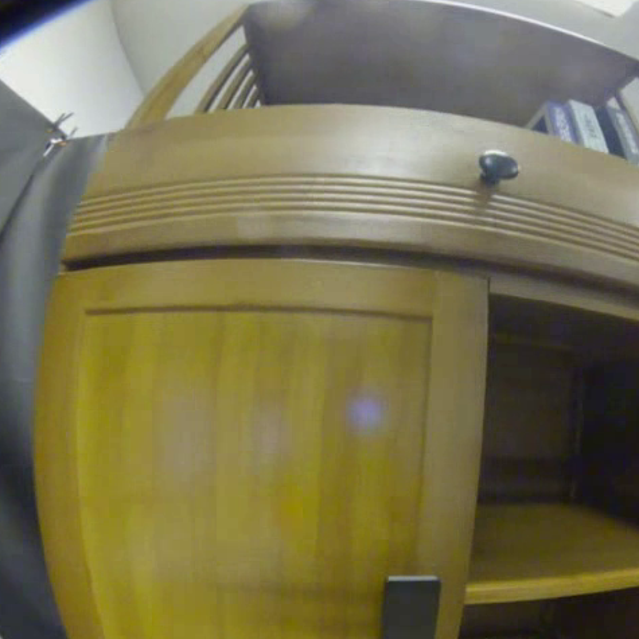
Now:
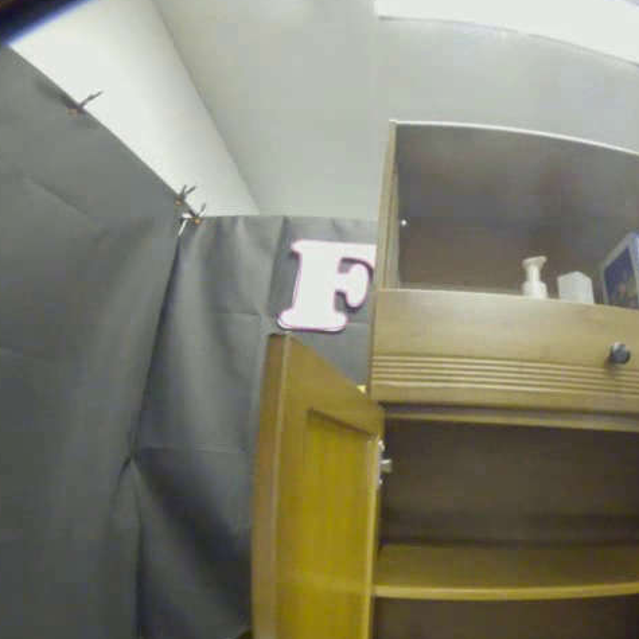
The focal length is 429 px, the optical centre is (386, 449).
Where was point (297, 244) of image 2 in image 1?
hidden
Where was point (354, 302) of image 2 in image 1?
hidden
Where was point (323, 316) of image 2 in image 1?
hidden
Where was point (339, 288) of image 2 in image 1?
hidden
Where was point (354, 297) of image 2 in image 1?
hidden
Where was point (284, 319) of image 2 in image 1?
hidden
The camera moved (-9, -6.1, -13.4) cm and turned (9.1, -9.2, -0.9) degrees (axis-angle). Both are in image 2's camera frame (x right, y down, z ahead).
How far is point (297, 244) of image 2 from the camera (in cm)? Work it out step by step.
Same point in image 1: hidden, so can't triangulate
Estimated depth ≈ 110.7 cm
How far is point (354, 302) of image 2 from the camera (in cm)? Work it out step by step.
Same point in image 1: hidden, so can't triangulate
Estimated depth ≈ 110.0 cm
